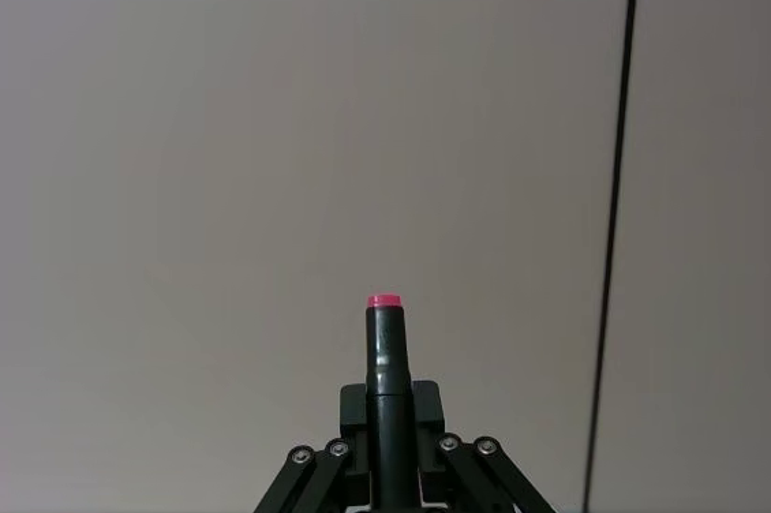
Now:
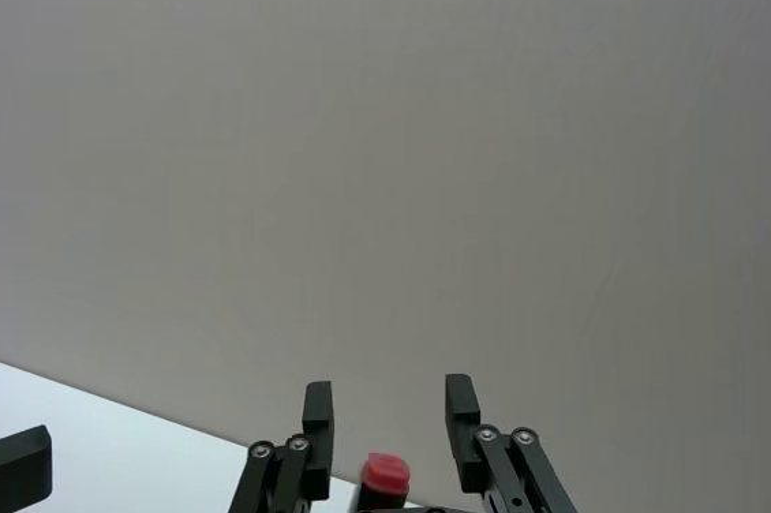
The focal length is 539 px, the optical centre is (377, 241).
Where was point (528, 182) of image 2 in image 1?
[246, 230]
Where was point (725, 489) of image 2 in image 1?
[524, 433]
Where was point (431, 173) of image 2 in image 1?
[154, 246]
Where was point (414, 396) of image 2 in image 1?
[236, 437]
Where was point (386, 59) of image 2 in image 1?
[56, 149]
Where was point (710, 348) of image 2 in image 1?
[468, 329]
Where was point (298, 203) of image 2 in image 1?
[45, 305]
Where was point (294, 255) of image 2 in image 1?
[67, 352]
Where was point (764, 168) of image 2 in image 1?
[451, 162]
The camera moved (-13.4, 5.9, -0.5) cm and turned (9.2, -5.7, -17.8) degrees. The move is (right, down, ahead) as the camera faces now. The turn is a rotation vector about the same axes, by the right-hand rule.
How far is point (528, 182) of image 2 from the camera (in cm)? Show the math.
In image 1: (246, 230)
Lens distortion: small
Corrected for the turn = (246, 230) rotated by (-9.2, 5.7, 17.8) degrees = (297, 284)
Shift in x = 297 - 528 = -231 px
Pixels from centre = 297 - 377 = -80 px
Depth = (focal length * move right - pixels from centre * move ahead) / shift = (539 * (-13.4) - (-80) * (-0.5)) / (-231) = (-7222.6 - 40) / (-231) = -7262.6 / (-231) = 31.4 cm
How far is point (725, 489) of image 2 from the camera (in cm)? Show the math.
In image 1: (524, 433)
Lens distortion: small
Corrected for the turn = (524, 433) rotated by (-9.2, 5.7, 17.8) degrees = (509, 594)
Shift in x = 509 - 725 = -216 px
Pixels from centre = 509 - 377 = 132 px
Depth = (focal length * move right - pixels from centre * move ahead) / shift = (539 * (-13.4) - 132 * (-0.5)) / (-216) = (-7222.6 - (-66)) / (-216) = -7156.6 / (-216) = 33.1 cm
